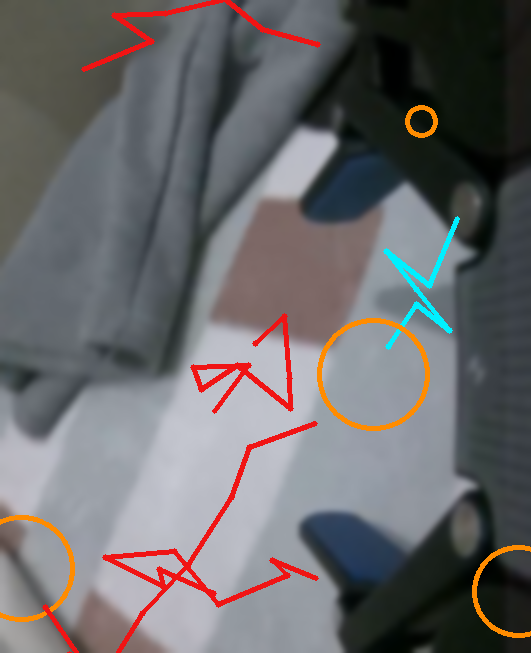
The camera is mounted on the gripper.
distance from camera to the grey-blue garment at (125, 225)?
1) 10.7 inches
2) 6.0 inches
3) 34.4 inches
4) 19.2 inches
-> 1)
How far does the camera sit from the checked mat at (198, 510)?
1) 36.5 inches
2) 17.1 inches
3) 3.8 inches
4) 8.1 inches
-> 4)
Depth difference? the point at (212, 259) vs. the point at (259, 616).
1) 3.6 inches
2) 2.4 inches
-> 1)
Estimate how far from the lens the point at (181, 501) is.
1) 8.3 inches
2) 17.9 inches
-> 1)
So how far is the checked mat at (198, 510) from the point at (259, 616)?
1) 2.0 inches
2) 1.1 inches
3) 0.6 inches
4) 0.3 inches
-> 1)
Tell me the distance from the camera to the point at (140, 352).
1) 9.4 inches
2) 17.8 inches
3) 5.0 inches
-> 1)
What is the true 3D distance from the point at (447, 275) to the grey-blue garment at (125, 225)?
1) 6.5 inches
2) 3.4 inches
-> 1)
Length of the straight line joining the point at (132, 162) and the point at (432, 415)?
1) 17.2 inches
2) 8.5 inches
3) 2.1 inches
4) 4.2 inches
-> 2)
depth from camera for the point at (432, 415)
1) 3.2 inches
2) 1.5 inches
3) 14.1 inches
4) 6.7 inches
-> 4)
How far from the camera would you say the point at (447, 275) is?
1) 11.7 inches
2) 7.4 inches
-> 2)
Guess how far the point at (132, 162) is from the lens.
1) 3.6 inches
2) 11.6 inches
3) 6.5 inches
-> 2)
